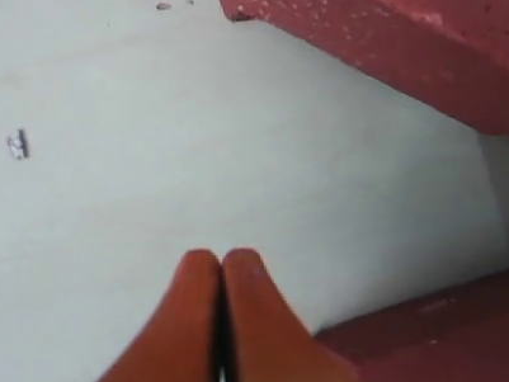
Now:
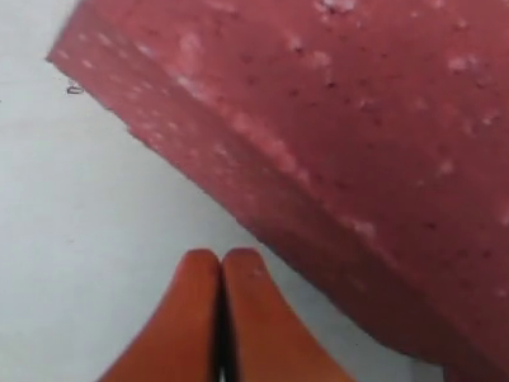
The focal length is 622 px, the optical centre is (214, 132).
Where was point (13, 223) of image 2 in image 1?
[134, 114]
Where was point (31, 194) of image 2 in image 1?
[143, 90]
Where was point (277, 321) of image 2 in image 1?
on the gripper
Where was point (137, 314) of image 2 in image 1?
[243, 173]
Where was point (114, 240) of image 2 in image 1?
[214, 118]
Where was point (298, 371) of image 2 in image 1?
on the gripper
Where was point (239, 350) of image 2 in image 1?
on the gripper
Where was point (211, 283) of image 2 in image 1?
on the gripper
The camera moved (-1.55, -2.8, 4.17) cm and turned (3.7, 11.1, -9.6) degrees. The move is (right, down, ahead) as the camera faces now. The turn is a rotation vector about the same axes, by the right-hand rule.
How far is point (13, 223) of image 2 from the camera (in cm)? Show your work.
Same point in image 1: (134, 114)
Lens distortion: small
Corrected for the turn = (134, 114) rotated by (-3.7, -11.1, 9.6) degrees = (8, 130)
Shift in y = 130 − 223 = -93 px
Pixels from centre = 130 − 132 = -2 px
Depth = (focal length × move down − pixels from centre × move ahead) ÷ shift = (622 × (-2.8) − (-2) × 4.17) ÷ (-93) = (-1741.6 − (-8.34)) ÷ (-93) = -1733.26 ÷ (-93) = 18.6 cm
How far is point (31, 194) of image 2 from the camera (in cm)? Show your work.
Same point in image 1: (143, 90)
Lens distortion: small
Corrected for the turn = (143, 90) rotated by (-3.7, -11.1, 9.6) degrees = (23, 107)
Shift in y = 107 − 194 = -87 px
Pixels from centre = 107 − 132 = -25 px
Depth = (focal length × move down − pixels from centre × move ahead) ÷ shift = (622 × (-2.8) − (-25) × 4.17) ÷ (-87) = (-1741.6 − (-104.25)) ÷ (-87) = -1637.35 ÷ (-87) = 18.8 cm
